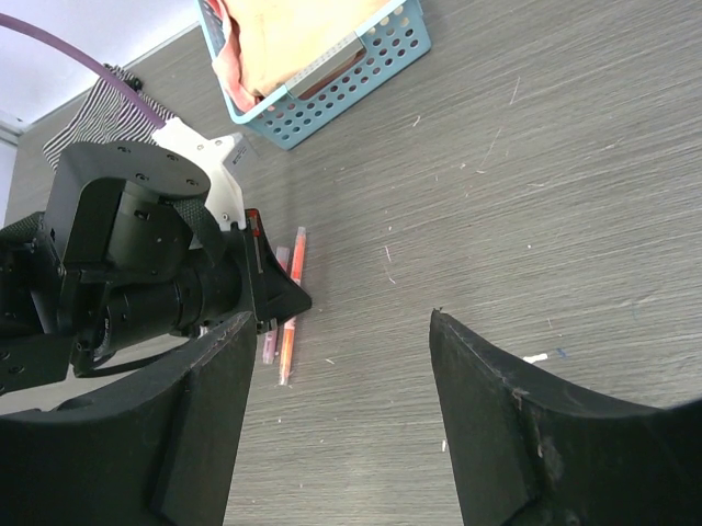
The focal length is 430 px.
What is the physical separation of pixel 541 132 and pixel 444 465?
28.6cm

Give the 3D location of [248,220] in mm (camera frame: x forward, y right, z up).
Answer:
(321, -72, 35)

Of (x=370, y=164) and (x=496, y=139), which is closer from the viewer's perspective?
(x=496, y=139)

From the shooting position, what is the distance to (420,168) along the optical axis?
0.408 meters

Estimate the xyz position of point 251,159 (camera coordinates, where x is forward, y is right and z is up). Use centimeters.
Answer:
(51.4, -11.2, 13.0)

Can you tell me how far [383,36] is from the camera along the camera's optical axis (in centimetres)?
39.3

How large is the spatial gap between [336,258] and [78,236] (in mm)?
250

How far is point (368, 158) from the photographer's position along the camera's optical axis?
439mm

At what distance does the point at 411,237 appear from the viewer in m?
0.395

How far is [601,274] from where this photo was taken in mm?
317

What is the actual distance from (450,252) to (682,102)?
0.669ft

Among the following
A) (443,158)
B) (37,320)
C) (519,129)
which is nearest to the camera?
(37,320)

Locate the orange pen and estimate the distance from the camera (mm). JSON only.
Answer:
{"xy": [289, 340], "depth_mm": 416}

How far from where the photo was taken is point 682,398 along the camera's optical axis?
278mm

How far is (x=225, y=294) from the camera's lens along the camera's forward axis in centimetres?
31.0

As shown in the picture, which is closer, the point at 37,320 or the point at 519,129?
the point at 37,320

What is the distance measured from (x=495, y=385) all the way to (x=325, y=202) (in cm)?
38.1

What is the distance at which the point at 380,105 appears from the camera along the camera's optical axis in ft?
1.471
